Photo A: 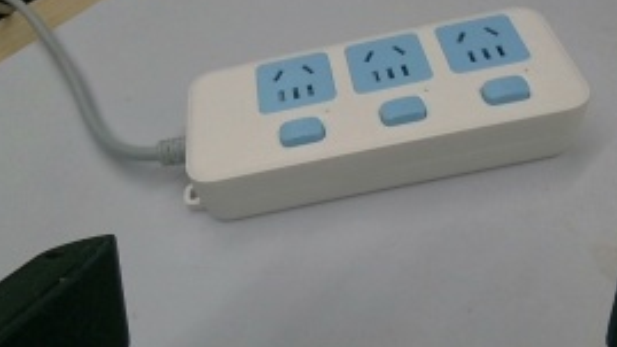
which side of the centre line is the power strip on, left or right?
Right
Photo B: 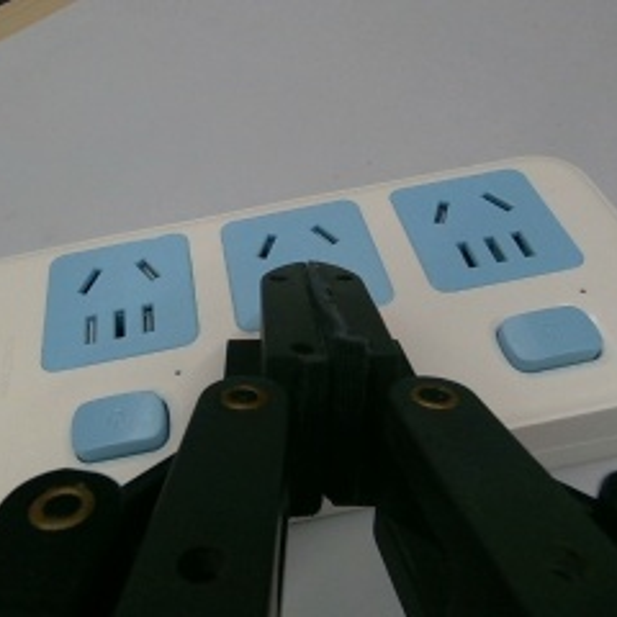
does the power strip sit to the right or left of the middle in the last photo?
Left
